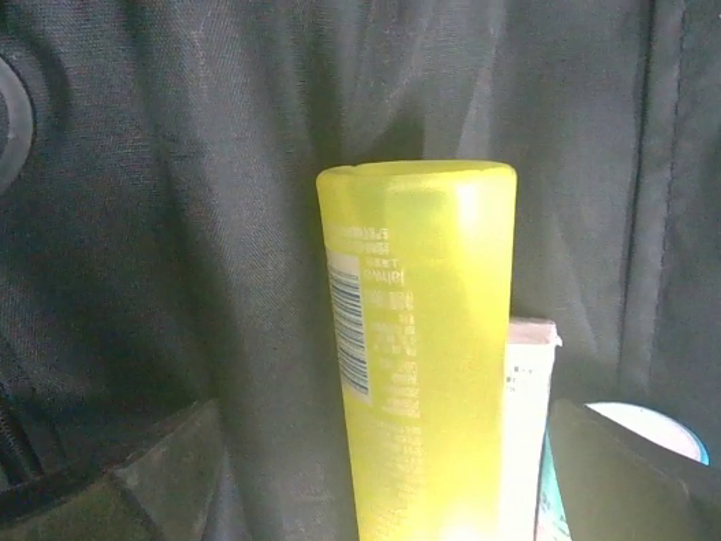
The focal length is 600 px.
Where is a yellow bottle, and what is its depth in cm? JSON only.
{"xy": [415, 344], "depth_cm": 11.8}
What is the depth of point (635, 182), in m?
0.164
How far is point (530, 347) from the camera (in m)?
0.157
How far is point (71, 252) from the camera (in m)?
0.110
